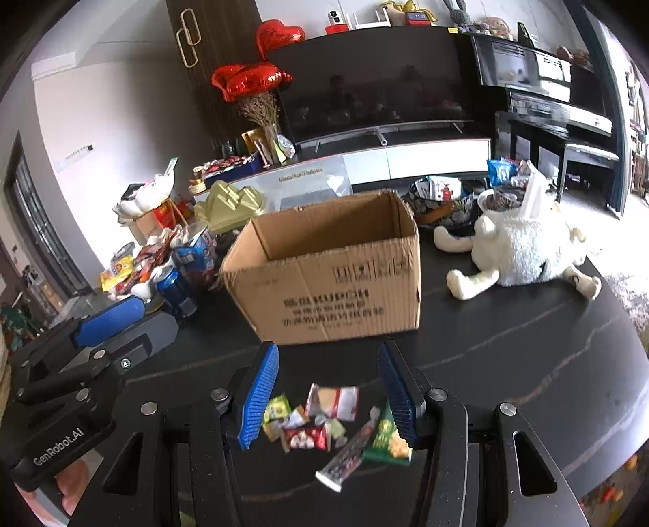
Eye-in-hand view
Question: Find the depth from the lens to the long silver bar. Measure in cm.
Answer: 21.6 cm

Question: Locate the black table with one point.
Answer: <527, 365>

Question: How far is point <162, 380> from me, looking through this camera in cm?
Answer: 36.3 cm

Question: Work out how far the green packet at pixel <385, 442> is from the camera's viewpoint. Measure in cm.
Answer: 21.7 cm

